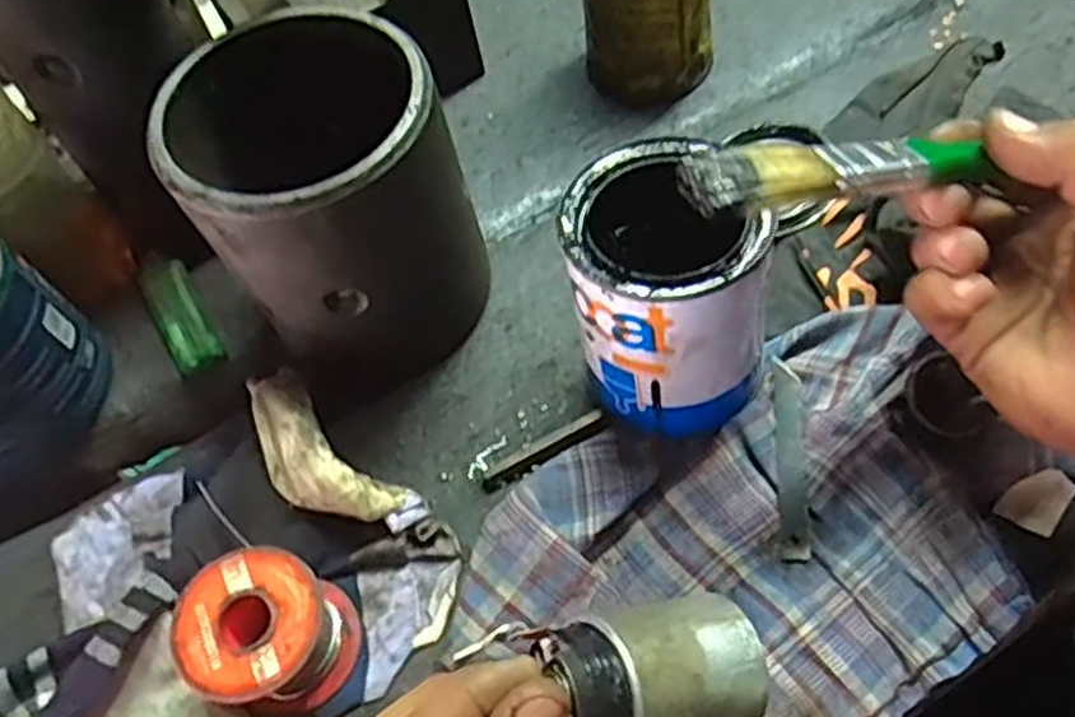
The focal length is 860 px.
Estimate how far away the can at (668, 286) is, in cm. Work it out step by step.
Edges: (670, 136), (670, 437)
Real span: about 12.8 cm
Span in the image = 437 - 136 = 301 px
Distance from the camera = focal length * real span / span in the image = 860 * 12.8 / 301 = 36.6 cm
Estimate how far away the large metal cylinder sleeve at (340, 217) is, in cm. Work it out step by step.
Edges: (245, 25), (418, 373)
Real span: about 17.6 cm
Span in the image = sqrt((418 - 245)^2 + (373 - 25)^2) = 389 px
Distance from the camera = focal length * real span / span in the image = 860 * 17.6 / 389 = 38.9 cm
